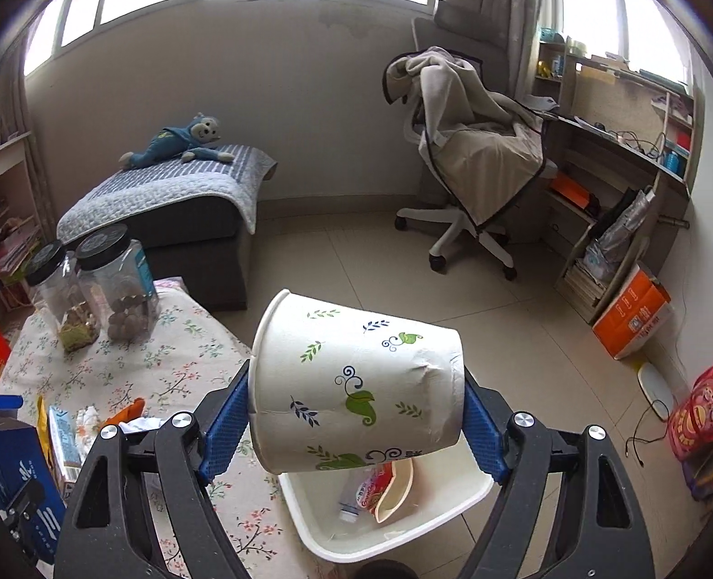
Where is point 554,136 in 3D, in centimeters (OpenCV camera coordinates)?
(92.5, -71.9, 92.0)

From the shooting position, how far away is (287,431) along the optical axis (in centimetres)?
9.2

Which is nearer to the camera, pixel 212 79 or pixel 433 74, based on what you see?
pixel 433 74

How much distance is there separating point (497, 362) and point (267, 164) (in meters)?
0.99

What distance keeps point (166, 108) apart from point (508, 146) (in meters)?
1.24

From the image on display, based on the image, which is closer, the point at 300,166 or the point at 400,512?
the point at 400,512

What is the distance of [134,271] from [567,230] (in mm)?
1780

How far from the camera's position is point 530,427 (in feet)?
0.21

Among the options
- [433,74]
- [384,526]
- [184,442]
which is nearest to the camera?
[184,442]

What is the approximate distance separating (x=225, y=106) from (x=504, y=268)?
50.76 inches

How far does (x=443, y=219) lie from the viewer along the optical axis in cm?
113.9

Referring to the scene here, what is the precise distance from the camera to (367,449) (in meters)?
0.09

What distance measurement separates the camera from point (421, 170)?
4.290 ft

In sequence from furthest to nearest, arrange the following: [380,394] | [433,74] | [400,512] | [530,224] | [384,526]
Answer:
[530,224] > [433,74] > [400,512] > [384,526] > [380,394]

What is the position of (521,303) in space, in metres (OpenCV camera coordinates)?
(0.608, 0.049, 0.910)

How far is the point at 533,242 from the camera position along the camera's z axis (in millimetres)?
1339

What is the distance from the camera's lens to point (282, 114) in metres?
0.95

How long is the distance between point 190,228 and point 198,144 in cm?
37.7

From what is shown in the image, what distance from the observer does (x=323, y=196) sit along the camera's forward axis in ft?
4.09

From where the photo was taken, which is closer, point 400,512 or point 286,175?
point 400,512

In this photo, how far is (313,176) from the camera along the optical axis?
1.17 m

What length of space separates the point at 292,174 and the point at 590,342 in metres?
1.40

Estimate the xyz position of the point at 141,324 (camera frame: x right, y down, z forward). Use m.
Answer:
(-0.317, 0.051, 0.324)
